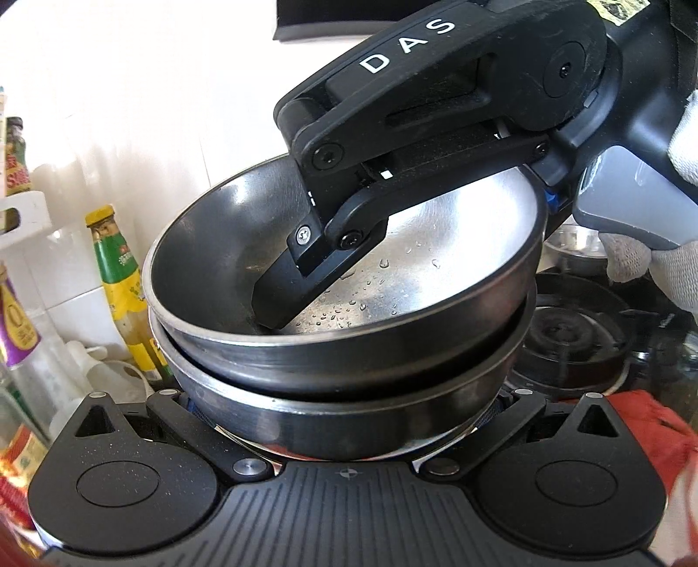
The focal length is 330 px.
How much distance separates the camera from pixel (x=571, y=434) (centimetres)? 6.2 cm.
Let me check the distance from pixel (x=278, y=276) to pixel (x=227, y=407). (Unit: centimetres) 6.1 cm.
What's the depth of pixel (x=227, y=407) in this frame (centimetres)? 6.8 cm.
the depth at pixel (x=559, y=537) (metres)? 0.034 m.
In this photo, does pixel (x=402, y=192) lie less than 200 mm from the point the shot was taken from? Yes.
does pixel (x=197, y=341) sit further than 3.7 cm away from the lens Yes.
